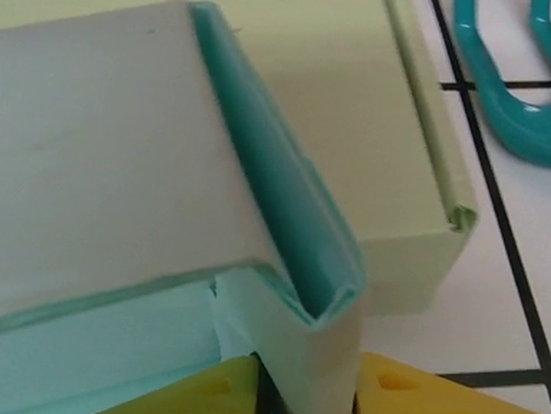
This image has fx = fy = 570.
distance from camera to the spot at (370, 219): 12 cm
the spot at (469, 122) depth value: 18 cm
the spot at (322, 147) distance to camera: 13 cm
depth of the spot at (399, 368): 8 cm
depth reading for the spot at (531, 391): 14 cm
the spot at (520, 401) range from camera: 14 cm
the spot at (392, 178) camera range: 12 cm
